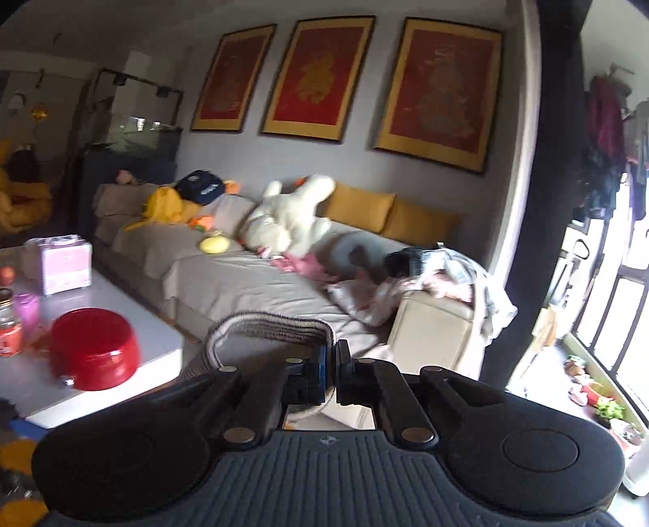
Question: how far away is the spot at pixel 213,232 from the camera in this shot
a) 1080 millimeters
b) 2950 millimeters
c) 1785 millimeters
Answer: c) 1785 millimeters

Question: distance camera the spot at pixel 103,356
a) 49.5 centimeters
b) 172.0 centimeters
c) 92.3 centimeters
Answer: a) 49.5 centimeters

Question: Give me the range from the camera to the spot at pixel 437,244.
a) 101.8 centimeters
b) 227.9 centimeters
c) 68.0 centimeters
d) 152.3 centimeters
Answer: a) 101.8 centimeters

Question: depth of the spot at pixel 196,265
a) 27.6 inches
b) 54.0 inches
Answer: b) 54.0 inches

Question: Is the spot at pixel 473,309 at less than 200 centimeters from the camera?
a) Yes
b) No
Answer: a) Yes

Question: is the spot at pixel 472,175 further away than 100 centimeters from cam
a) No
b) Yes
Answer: b) Yes

